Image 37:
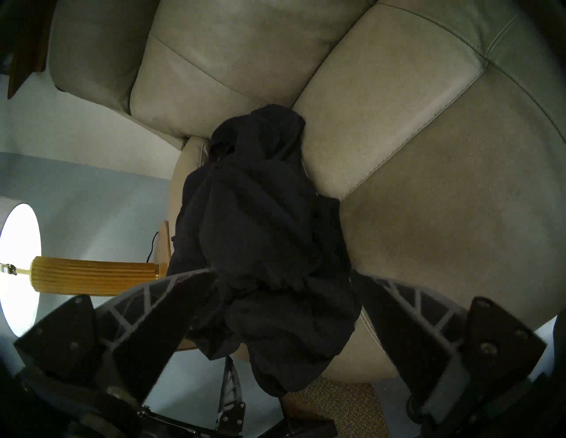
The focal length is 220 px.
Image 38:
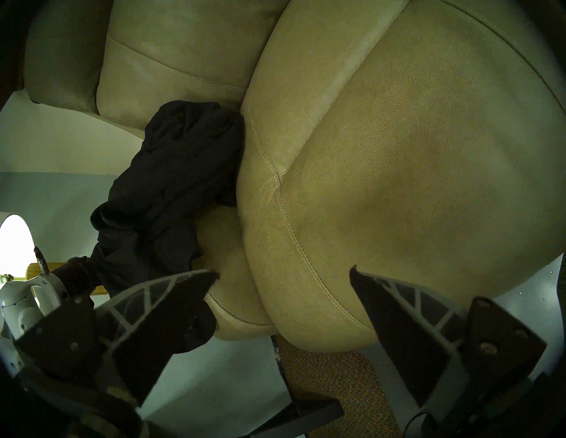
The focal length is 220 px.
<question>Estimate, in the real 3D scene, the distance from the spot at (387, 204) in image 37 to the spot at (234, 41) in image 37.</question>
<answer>Close to 15.4 inches.</answer>
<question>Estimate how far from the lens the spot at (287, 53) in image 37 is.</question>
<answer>Looks like 15.2 inches.</answer>
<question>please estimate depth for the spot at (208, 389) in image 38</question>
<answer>The spot at (208, 389) in image 38 sits about 35.8 inches away.</answer>
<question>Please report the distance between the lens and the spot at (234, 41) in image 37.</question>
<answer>The camera is 14.1 inches from the spot at (234, 41) in image 37.</answer>
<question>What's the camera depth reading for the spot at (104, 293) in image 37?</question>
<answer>It's roughly 24.2 inches from the lens.</answer>
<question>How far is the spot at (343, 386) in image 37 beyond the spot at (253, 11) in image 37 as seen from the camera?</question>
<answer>The gap is 18.0 inches.</answer>
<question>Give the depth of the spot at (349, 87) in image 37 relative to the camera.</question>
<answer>It's roughly 12.6 inches from the lens.</answer>
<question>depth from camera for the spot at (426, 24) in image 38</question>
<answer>It's 5.5 inches away.</answer>
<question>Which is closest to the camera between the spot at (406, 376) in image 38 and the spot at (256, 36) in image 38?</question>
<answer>It's the spot at (406, 376) in image 38.</answer>
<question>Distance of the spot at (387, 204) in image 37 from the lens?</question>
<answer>Estimated at 9.6 inches.</answer>
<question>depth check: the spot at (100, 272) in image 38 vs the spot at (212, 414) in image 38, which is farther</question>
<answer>I think the spot at (212, 414) in image 38.</answer>
